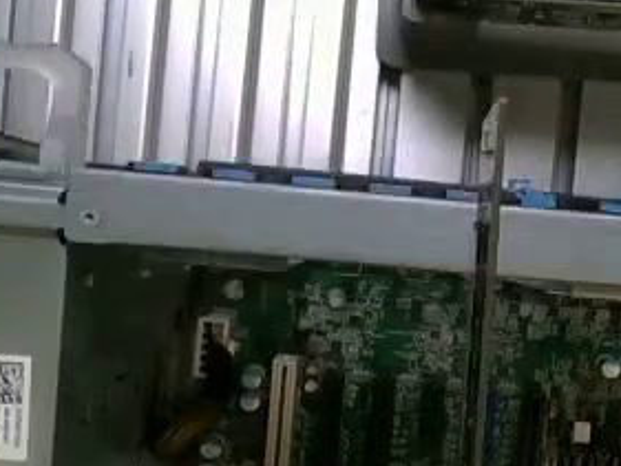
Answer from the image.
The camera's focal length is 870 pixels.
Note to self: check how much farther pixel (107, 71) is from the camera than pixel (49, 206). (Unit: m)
It's 0.168 meters deeper.
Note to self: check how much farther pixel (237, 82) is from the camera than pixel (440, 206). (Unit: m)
It's 0.173 meters deeper.
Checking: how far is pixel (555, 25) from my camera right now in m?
Somewhere near 0.336 meters.
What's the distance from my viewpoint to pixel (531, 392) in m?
The depth is 0.352 meters.
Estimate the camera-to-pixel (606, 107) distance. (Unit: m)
The depth is 0.373 meters.
